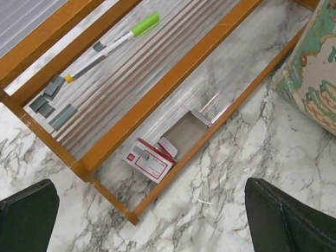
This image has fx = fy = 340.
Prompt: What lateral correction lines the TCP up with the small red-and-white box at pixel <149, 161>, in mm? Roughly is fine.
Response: Roughly 17 millimeters left for the small red-and-white box at pixel <149, 161>.

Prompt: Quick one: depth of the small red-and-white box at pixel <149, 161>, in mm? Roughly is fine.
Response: Roughly 502 millimeters from the viewpoint.

